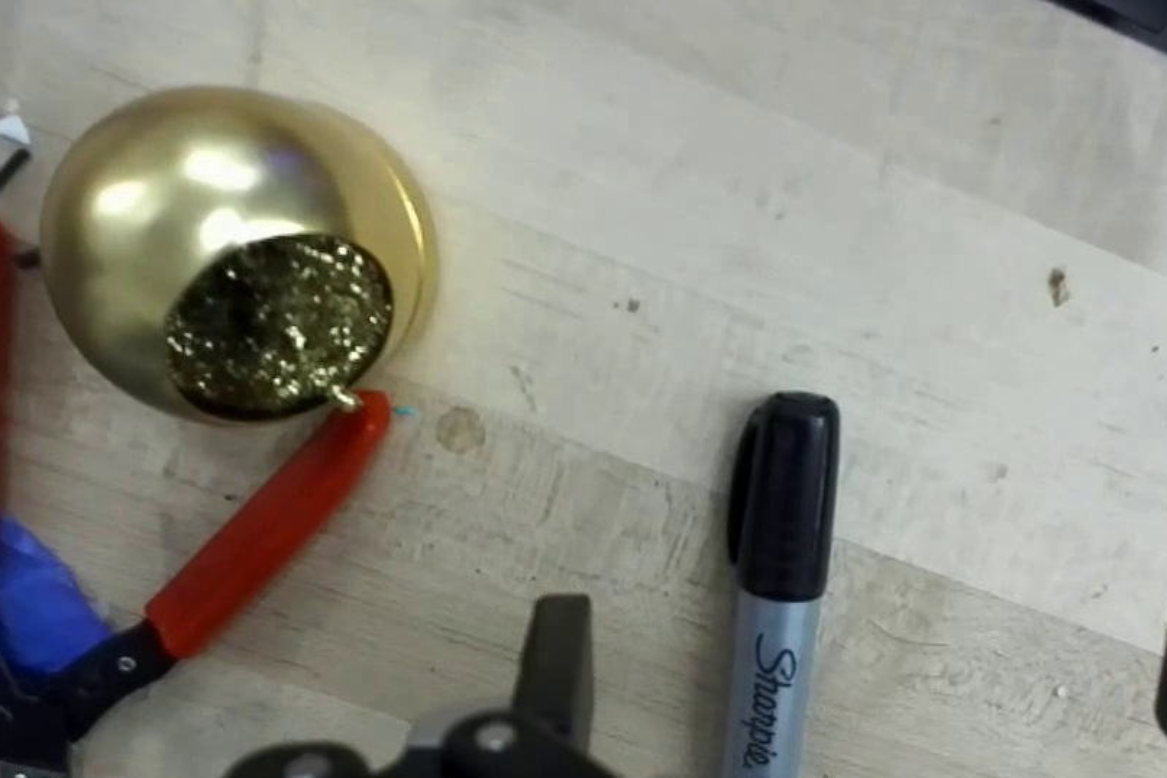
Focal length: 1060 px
* **grip width for the glossy gold domed tip cleaner:** 76 millimeters
* **depth order the glossy gold domed tip cleaner vs the marker - farther:** the marker
